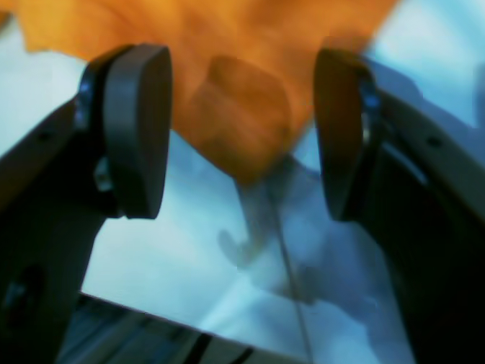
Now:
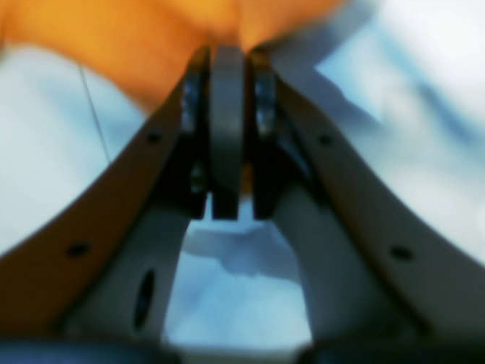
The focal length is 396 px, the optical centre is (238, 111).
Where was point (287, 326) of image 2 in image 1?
out of view
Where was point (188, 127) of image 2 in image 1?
on the gripper
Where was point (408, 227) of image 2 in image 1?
on the gripper
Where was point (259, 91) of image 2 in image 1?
on the gripper
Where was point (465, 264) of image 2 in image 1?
on the gripper
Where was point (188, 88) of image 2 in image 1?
on the gripper
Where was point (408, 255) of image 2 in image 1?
on the gripper
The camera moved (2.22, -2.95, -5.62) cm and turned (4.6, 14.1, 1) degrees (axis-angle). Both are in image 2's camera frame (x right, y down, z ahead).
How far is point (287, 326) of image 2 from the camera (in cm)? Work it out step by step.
Same point in image 1: out of view, so can't triangulate
Estimated depth ≈ 17.7 cm
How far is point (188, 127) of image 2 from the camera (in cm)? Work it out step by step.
Same point in image 1: it moves with the camera, so can't triangulate
Estimated depth ≈ 8.8 cm
